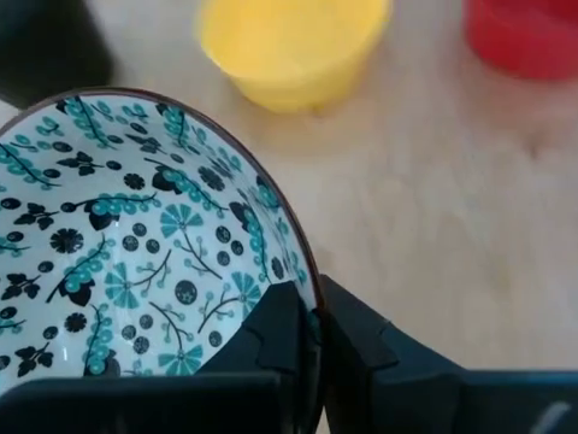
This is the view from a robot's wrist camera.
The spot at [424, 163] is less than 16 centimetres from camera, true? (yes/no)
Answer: no
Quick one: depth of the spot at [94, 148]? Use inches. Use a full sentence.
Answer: In this image, the depth of the spot at [94, 148] is roughly 4.8 inches.
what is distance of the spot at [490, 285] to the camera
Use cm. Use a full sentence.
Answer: Looking through the camera, the spot at [490, 285] is about 21.2 centimetres away.
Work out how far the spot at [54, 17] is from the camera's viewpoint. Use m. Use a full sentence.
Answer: Relative to the camera, the spot at [54, 17] sits at a depth of 0.220 metres.
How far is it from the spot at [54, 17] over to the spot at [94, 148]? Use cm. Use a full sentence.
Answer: Going straight from the spot at [54, 17] to the spot at [94, 148] covers 15.6 centimetres.
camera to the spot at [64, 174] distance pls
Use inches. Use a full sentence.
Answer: Seen from the camera, the spot at [64, 174] lies at a depth of 5.0 inches.
